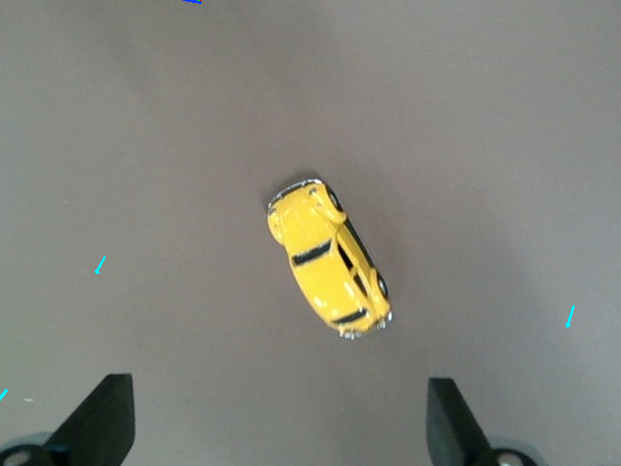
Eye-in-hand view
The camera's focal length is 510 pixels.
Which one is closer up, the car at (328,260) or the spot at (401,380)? The car at (328,260)
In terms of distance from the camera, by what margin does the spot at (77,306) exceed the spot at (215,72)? 9.1 centimeters
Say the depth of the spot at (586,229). 30.1 centimeters
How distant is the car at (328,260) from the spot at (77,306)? 22.6 centimeters
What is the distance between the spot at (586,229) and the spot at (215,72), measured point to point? 25.1 centimeters
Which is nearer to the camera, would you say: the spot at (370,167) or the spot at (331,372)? The spot at (370,167)
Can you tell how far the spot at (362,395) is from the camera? 37.8 centimeters
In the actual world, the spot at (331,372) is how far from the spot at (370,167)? 15.8 centimeters
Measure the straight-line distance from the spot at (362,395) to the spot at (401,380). 3.2 centimeters
